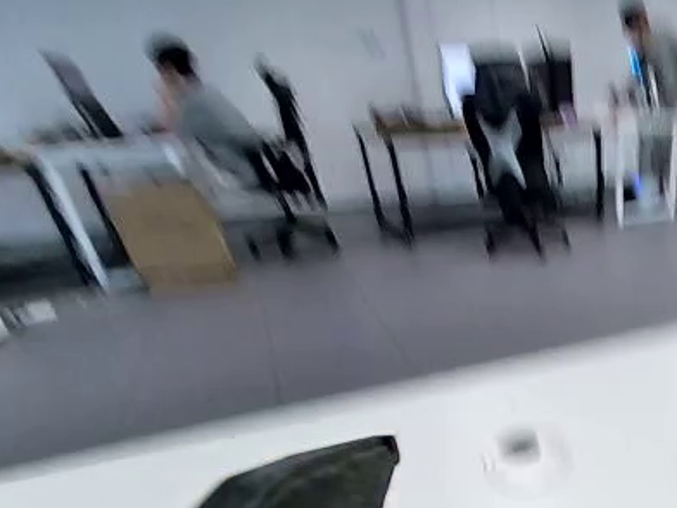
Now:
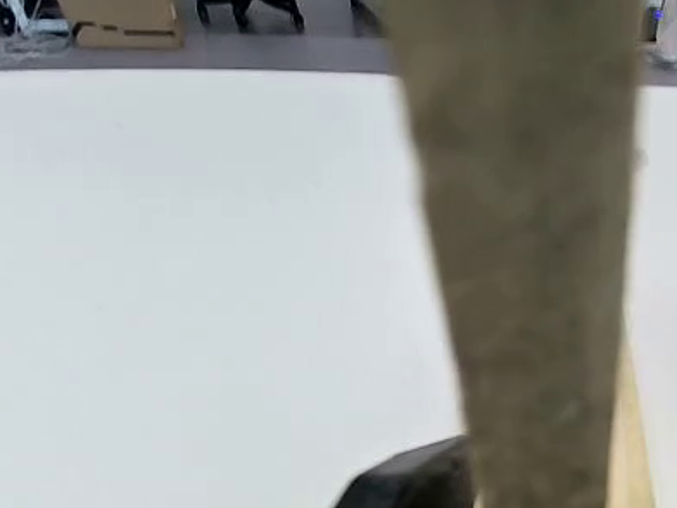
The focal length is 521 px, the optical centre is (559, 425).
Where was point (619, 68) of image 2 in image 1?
moved
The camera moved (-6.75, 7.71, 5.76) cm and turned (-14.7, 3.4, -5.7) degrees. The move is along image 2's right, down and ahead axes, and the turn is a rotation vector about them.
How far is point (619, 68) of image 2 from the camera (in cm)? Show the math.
Match in image 1: it moved, so can't triangulate
Depth by eye ≈ 3.6 cm
